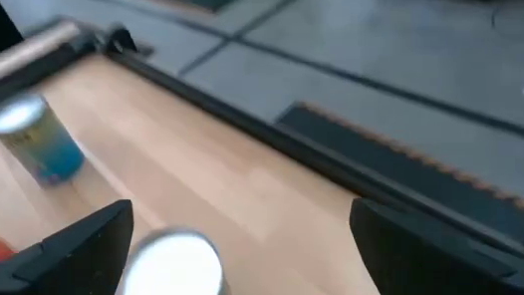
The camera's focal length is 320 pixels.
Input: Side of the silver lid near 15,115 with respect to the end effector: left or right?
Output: left
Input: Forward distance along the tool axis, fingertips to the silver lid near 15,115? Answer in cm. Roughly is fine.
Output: 25 centimetres
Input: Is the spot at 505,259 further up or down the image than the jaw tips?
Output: down
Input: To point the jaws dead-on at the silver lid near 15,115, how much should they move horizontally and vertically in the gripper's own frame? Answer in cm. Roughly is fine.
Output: 24 centimetres left and 2 centimetres down
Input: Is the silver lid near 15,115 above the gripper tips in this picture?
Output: yes
